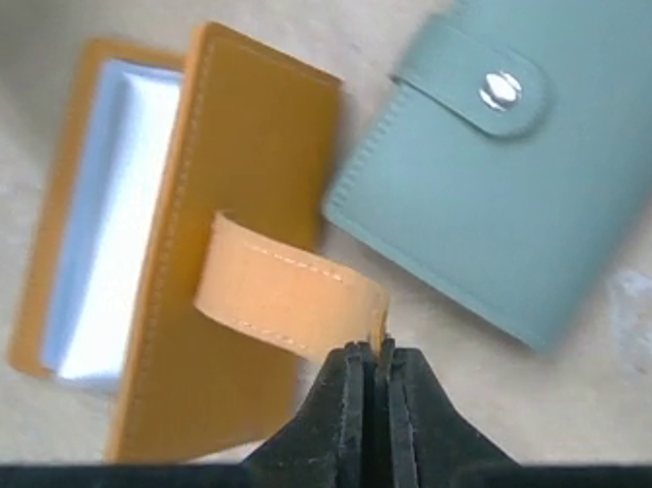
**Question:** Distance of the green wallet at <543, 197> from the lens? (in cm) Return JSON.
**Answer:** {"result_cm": 21.9}

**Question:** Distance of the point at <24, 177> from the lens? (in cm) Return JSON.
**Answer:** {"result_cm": 27.4}

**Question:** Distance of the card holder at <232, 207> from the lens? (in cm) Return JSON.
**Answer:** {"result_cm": 20.7}

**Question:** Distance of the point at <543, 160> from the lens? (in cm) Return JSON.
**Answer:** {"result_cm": 21.9}

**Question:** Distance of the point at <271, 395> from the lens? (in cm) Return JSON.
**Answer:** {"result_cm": 23.9}

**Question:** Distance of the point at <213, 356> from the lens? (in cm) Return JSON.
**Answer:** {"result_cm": 21.2}

